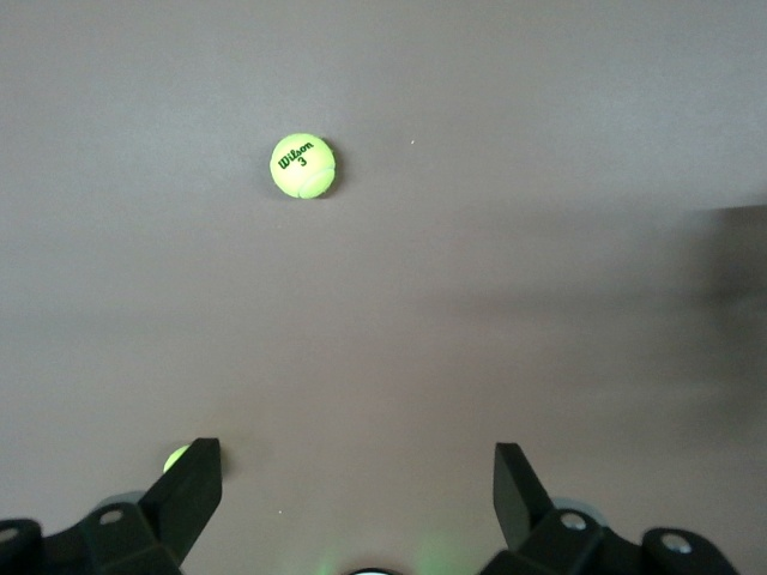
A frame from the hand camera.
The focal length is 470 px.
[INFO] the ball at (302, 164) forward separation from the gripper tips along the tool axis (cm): 32.5
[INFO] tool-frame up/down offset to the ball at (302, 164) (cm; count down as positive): -16.5
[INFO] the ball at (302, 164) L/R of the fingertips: left
